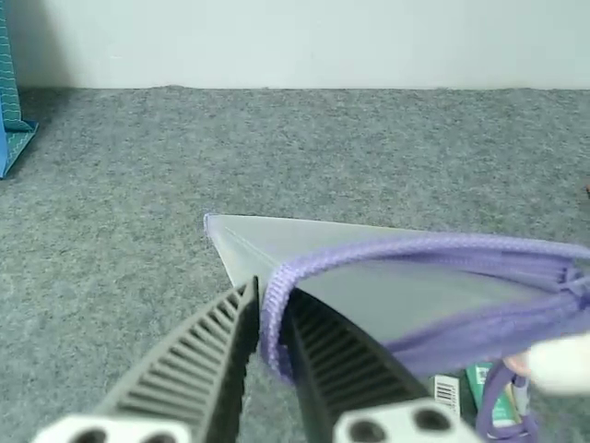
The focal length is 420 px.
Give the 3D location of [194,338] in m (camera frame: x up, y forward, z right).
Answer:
(-0.028, 0.102, -0.024)

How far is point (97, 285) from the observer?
1.051ft

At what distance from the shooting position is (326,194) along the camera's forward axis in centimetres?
39.2

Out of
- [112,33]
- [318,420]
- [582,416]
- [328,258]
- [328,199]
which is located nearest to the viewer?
[318,420]

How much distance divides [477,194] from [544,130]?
0.145 meters

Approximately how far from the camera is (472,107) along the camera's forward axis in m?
0.490

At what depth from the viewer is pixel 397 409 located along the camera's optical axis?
0.256 feet

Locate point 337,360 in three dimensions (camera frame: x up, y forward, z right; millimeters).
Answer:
(-32, 98, 11)

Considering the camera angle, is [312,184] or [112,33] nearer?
[312,184]

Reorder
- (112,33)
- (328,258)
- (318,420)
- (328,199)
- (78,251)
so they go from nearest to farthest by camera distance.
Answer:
(318,420), (328,258), (78,251), (328,199), (112,33)

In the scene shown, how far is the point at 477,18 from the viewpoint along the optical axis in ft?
1.483

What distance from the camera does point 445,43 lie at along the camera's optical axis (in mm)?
472

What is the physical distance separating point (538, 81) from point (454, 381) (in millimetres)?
417

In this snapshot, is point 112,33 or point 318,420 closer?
point 318,420

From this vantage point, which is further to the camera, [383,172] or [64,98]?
[64,98]

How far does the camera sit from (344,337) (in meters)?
0.106

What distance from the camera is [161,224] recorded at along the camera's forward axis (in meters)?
0.360

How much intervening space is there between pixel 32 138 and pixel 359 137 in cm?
33.6

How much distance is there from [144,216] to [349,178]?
0.194 m

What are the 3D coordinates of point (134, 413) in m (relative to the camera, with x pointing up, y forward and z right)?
(-0.036, 0.079, -0.030)

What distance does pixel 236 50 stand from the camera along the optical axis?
46.2cm

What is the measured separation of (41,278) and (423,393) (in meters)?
0.325

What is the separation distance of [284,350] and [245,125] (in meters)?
0.361
